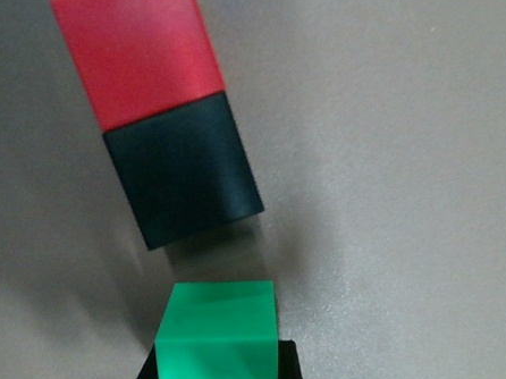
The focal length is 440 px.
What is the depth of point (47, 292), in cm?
16.0
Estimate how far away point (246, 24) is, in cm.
14.8
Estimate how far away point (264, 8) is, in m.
0.15
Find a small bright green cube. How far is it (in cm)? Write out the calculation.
Location: (217, 343)
Opposite edges: (157, 360), (277, 358)
Size in pixels = √((277 − 157)² + (360 − 358)²) = 120 px
True size ≈ 3.3 cm
Distance from the camera = focal length × true size ÷ size in pixels = 440 × 3.3 ÷ 120 = 12.1 cm
